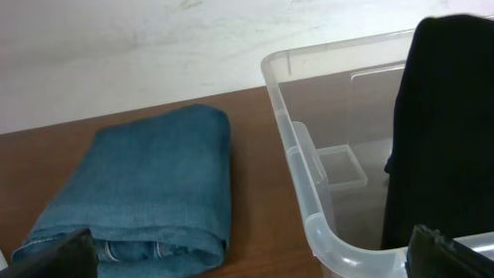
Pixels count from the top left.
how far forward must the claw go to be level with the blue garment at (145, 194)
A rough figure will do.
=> 19 centimetres
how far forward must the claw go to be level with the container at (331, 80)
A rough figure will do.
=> 29 centimetres
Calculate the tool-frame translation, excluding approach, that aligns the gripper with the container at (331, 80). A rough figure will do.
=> right 9 centimetres / down 4 centimetres
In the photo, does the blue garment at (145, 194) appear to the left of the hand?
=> yes
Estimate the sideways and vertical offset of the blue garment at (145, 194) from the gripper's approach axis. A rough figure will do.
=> left 11 centimetres / down 12 centimetres
